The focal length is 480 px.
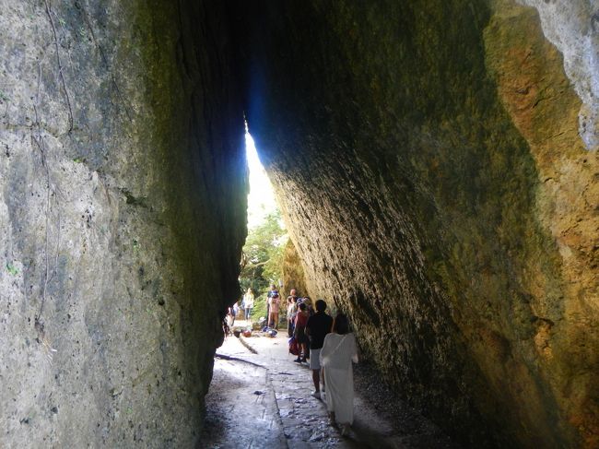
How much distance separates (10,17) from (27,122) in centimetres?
44

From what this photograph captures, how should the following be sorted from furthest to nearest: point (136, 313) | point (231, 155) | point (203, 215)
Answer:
point (231, 155), point (203, 215), point (136, 313)

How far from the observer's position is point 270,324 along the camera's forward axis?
56.9ft

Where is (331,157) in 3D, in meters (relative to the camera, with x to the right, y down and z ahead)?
(0.40, -0.85, 6.01)

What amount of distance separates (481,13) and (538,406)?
3006 mm

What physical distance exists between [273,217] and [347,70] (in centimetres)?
1757

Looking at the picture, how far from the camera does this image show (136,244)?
308 centimetres

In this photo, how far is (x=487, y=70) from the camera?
324cm

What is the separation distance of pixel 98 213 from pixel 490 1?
277 centimetres

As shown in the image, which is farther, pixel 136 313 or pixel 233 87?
pixel 233 87

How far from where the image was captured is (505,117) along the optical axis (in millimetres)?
3248

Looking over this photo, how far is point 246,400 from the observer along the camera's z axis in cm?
758

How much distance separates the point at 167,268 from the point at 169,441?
133cm

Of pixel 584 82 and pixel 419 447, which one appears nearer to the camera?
pixel 584 82

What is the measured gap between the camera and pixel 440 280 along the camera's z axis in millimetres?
4742

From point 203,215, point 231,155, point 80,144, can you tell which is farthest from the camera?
point 231,155

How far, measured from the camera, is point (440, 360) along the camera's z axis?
229 inches

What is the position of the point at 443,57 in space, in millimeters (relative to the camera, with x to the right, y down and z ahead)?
(1075, -1244, 3543)

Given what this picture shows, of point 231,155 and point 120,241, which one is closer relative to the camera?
point 120,241

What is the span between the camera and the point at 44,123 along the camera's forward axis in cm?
219

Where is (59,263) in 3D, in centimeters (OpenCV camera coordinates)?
(-111, 18, 220)

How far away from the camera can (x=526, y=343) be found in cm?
368

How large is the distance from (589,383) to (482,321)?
1.01 metres
